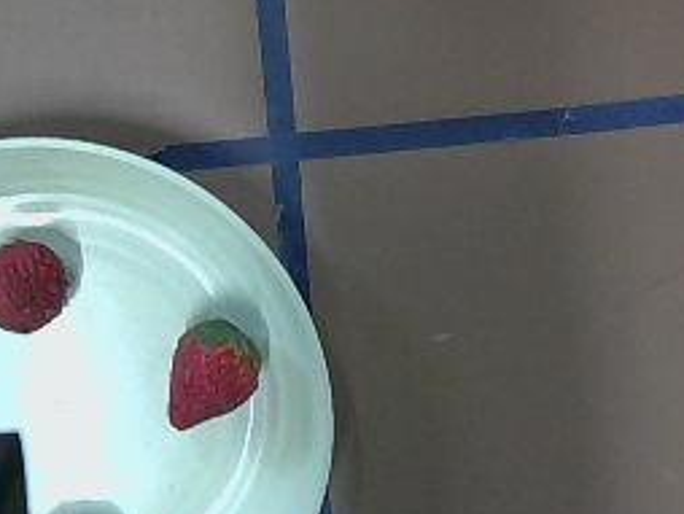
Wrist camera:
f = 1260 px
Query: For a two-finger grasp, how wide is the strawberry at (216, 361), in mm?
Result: Probably around 30 mm.
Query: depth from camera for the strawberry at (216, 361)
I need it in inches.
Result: Somewhere near 16.5 in.
